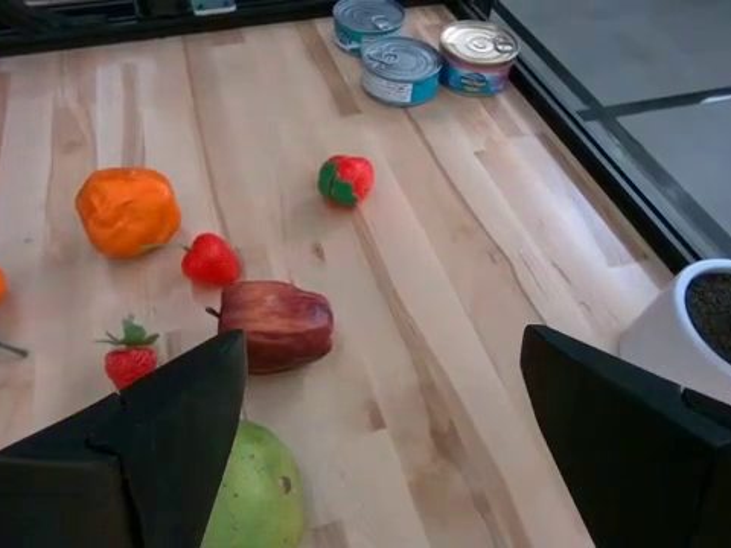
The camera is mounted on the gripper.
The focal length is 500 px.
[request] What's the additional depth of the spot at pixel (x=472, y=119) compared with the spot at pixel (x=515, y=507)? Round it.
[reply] 22 centimetres
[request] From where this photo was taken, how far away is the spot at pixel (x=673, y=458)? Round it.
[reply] 7 centimetres
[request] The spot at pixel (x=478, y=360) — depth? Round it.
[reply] 36 centimetres
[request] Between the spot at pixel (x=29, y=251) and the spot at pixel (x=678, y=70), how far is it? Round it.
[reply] 265 centimetres
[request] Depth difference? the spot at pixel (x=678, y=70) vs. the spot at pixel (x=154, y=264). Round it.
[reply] 185 centimetres
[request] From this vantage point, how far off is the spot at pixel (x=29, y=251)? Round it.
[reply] 39 centimetres
